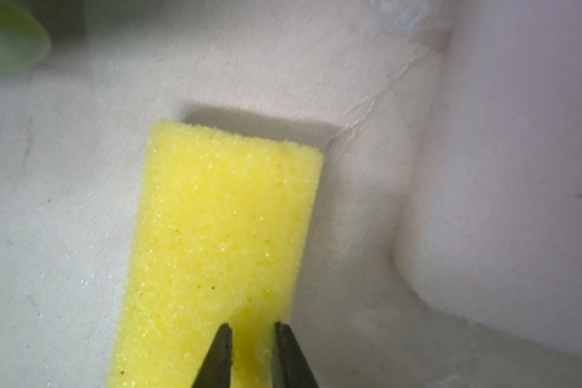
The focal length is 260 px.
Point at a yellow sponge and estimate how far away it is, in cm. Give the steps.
Position in the image: (229, 189)
Endpoints: (129, 270), (292, 299)
Span in the image = sqrt((292 - 129)^2 + (299 - 270)^2) = 166 px
True span ≈ 6.4 cm
Depth = focal length * true span / span in the image = 260 * 6.4 / 166 = 10.0 cm
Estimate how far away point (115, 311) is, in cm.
13.4
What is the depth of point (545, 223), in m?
0.068
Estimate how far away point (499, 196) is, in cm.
7.1
